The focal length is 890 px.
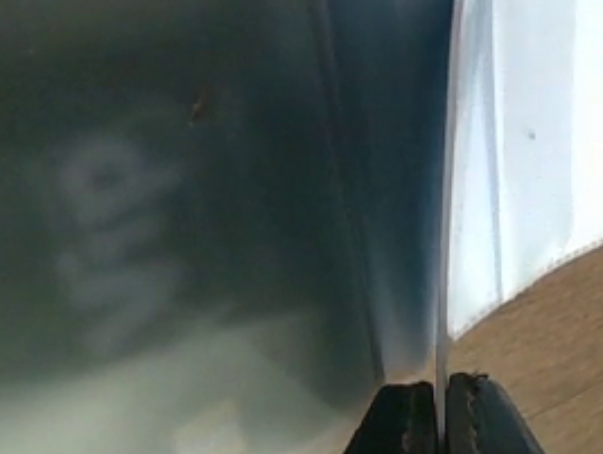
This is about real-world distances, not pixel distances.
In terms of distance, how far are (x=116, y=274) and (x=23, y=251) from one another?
0.034 ft

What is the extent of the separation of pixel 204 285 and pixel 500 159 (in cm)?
5.1

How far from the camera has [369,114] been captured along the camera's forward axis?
0.109 m

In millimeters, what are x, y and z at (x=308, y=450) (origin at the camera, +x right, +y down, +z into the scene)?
(1, 31, 131)

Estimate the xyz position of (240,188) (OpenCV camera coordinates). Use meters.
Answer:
(-0.007, -0.004, 0.102)

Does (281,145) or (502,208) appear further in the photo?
(502,208)

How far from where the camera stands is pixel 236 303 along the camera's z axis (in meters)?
0.110

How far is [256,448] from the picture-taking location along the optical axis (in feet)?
0.406

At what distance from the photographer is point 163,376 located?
10.8 cm

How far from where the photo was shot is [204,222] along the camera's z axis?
0.101 meters

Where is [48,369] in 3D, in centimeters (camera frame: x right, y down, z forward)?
(-2.6, 1.4, 9.9)

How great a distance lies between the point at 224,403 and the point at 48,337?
27mm

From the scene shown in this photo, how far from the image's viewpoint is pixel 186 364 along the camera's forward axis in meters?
0.110

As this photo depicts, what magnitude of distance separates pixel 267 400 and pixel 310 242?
23mm

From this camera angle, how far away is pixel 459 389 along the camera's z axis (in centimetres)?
8.8

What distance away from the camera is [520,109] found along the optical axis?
0.426 feet

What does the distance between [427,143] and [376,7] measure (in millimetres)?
23

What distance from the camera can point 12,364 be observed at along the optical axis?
96 millimetres

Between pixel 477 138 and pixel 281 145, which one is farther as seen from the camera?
pixel 477 138

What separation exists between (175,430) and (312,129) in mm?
40
